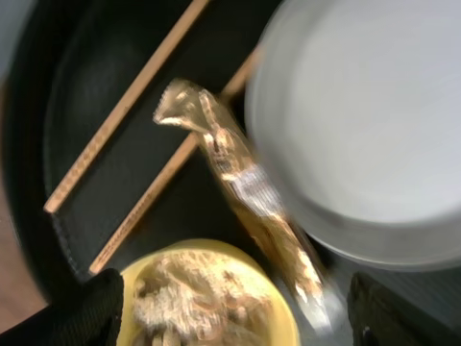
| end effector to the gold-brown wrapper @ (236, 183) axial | 0.089 metres |
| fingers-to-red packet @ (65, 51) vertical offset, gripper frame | No red packet in this image |
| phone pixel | Not in view |
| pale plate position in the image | (400, 125) |
